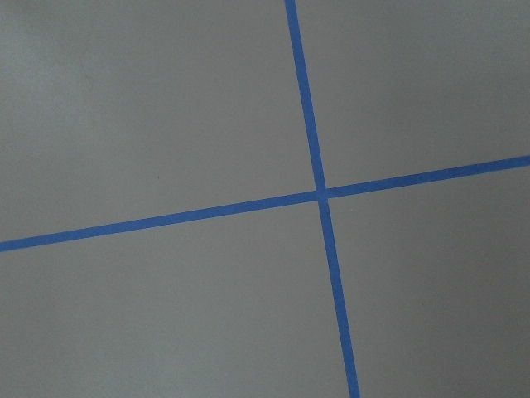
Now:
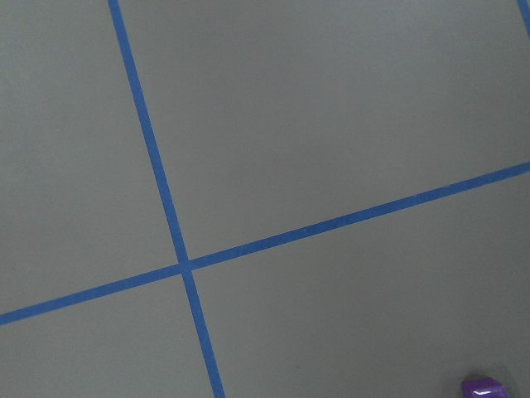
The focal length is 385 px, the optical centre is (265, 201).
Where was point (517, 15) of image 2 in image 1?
out of view
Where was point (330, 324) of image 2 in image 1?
[461, 268]
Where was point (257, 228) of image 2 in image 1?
[399, 164]
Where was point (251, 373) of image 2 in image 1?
[375, 304]
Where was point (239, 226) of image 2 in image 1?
[380, 161]
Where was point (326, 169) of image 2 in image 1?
[477, 112]
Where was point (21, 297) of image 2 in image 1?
[163, 204]
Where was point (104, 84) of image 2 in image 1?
out of view
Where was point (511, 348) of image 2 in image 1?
out of view
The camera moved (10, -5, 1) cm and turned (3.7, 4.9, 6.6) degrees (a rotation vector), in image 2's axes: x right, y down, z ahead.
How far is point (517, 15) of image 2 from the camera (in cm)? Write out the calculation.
Same point in image 1: out of view, so can't triangulate
Depth ≈ 38.8 cm
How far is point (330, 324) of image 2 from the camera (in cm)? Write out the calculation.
Same point in image 1: (461, 268)
Lens distortion: small
With the camera's turn undone = (461, 268) rotated by (-3.7, -4.9, -6.6) degrees = (431, 270)
Disparity in x = 431 - 330 = 101 px
Pixels from centre = 431 - 265 = 166 px
Depth = (focal length * move right - pixels from centre * move ahead) / disparity = (385 * 10 - 166 * 1) / 101 = (3850 - 166) / 101 = 3684 / 101 = 36.5 cm
